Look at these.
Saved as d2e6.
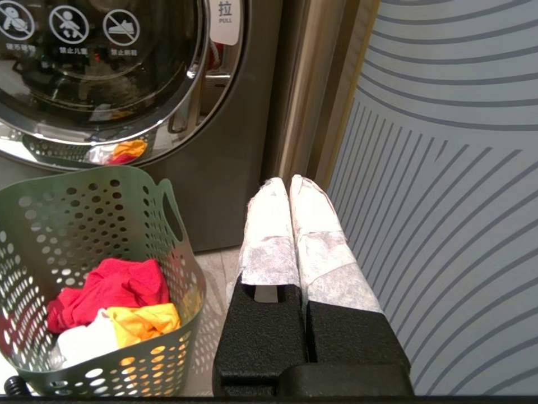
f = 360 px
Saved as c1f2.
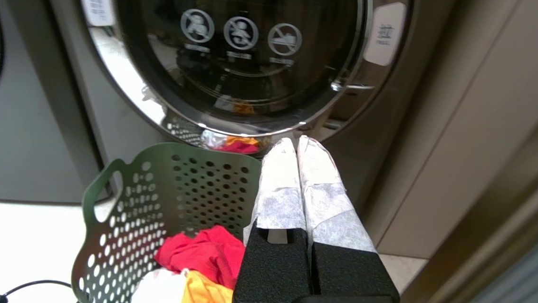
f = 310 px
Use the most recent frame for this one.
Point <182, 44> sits 542 mm from the camera.
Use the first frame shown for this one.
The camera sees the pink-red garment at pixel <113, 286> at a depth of 656 mm.
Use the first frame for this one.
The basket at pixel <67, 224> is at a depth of 701 mm.
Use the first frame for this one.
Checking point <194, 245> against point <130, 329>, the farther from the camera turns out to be point <194, 245>.
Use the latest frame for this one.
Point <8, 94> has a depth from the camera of 643 mm.
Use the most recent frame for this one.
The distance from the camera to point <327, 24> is 515 mm.
